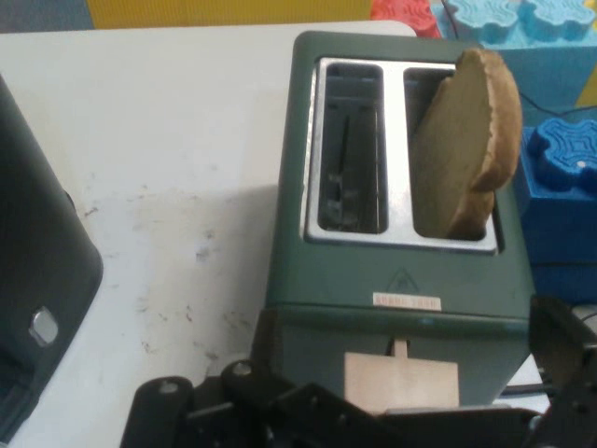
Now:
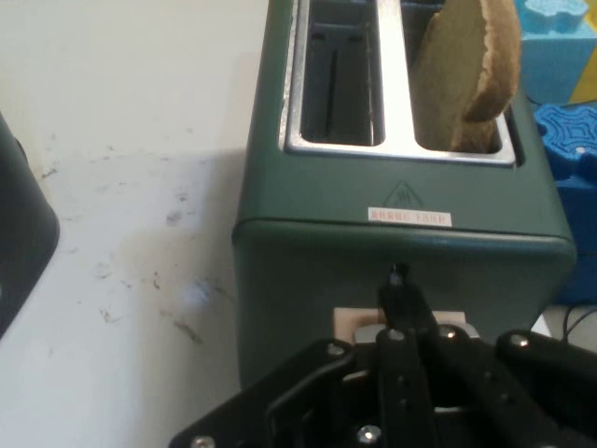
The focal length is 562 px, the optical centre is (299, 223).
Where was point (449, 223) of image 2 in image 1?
[439, 307]
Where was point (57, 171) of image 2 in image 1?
[98, 209]
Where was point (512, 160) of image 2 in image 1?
[494, 247]
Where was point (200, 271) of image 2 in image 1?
[226, 305]
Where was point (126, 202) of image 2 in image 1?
[160, 239]
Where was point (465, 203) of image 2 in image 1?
[452, 289]
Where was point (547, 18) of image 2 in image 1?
[555, 26]
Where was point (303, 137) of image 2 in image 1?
[320, 226]
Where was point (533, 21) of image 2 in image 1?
[541, 29]
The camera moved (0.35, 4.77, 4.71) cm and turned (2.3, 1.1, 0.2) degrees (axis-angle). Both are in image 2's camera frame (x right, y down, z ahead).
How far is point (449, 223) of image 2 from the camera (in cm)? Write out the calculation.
In image 1: (439, 307)
Lens distortion: small
Without the rotation = (439, 307) rotated by (-2.3, -1.1, -0.2) degrees = (429, 329)
Parallax in y = 329 - 223 = 106 px
Pixels from centre = 329 - 223 = 106 px
Depth = (focal length * move down - pixels from centre * move ahead) / parallax = (562 * 4.77 - 106 * 4.71) / 106 = (2680.74 - 499.26) / 106 = 2181.48 / 106 = 20.6 cm
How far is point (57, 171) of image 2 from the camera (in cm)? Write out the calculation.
In image 1: (98, 209)
Lens distortion: small
Without the rotation = (98, 209) rotated by (-2.3, -1.1, -0.2) degrees = (86, 232)
Parallax in y = 232 - 171 = 61 px
Pixels from centre = 232 - 223 = 9 px
Depth = (focal length * move down - pixels from centre * move ahead) / parallax = (562 * 4.77 - 9 * 4.71) / 61 = (2680.74 - 42.39) / 61 = 2638.35 / 61 = 43.3 cm
